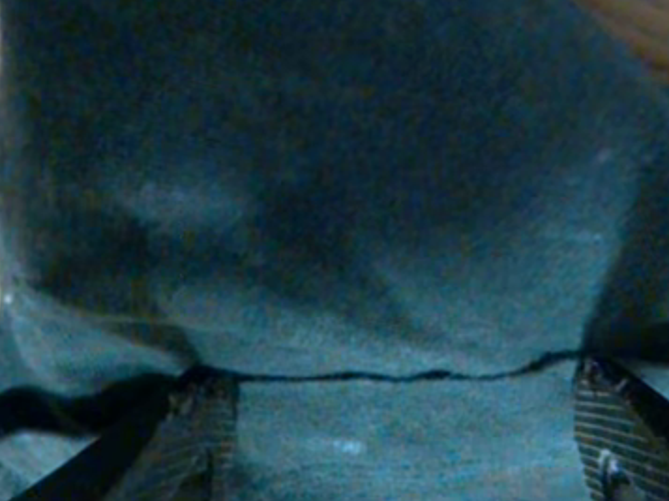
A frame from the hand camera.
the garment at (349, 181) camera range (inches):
3
